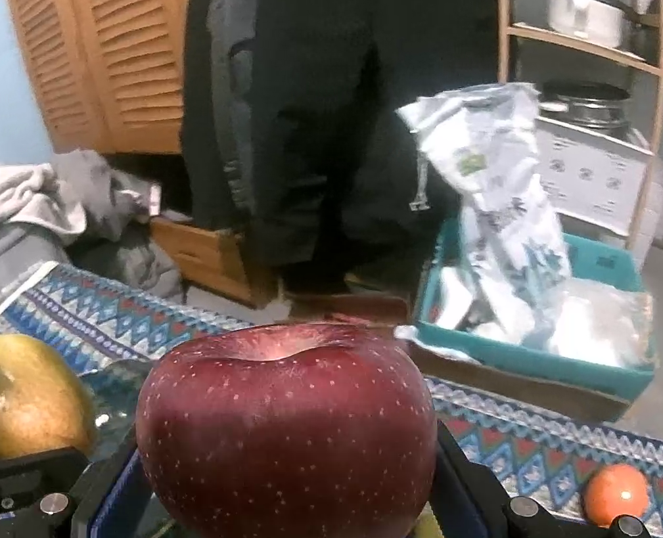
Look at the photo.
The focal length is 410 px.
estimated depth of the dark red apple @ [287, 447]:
6.7 cm
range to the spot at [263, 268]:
100.5 cm
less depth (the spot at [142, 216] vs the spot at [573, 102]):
The spot at [573, 102]
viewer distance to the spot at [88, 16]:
68.3 cm
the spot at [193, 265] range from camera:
104.7 cm
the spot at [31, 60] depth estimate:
86.5 cm
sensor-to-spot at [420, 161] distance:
49.9 cm
